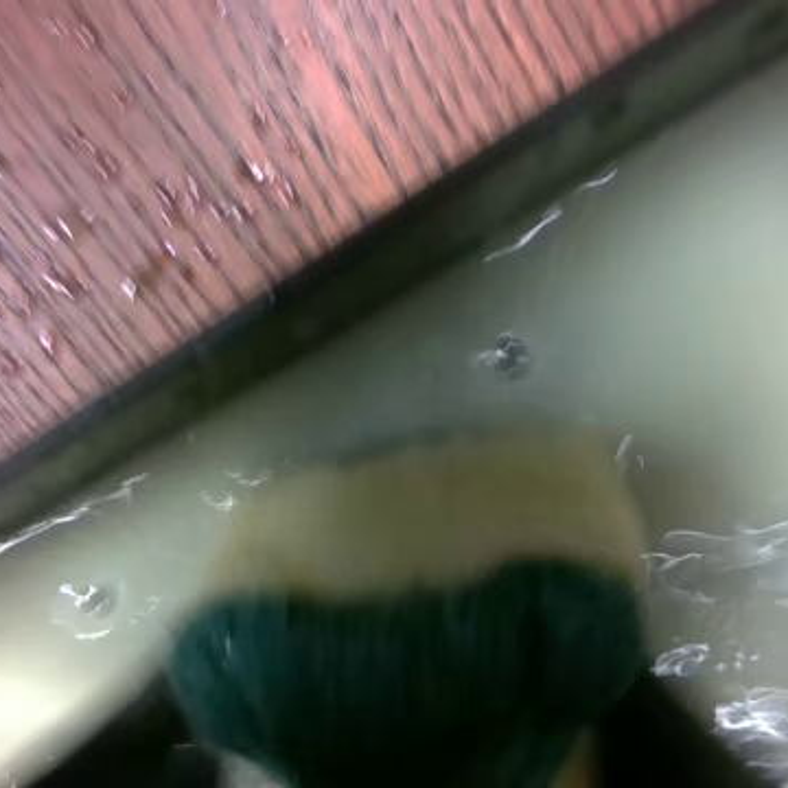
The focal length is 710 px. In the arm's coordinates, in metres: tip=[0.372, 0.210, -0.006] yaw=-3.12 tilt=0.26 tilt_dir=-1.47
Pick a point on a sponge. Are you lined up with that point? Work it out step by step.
Sponge: pixel (410, 649)
Spot straight below the gripper: (401, 647)
Error right in the picture ~ 0.001 m
Error up in the picture ~ 0.010 m
Picture right, in the arm's axes = (cos(yaw), sin(yaw)) = (cos(-3.12), sin(-3.12)) = (-1.000, -0.022)
Picture up, in the arm's axes = (-sin(yaw), cos(yaw)) = (0.022, -1.000)
Move = error right * picture right + error up * picture up = 0.001 * (-1.000, -0.022) + 0.010 * (0.022, -1.000) = (-0.001, -0.010) m
Target = tip + move = (0.372, 0.210) + (-0.001, -0.010) = (0.371, 0.200) m
Distance to move = sqrt((-0.001)**2 + (-0.010)**2) = 0.010 m
Lined up (within 0.02 m)? 0.010 < 0.02, so yes
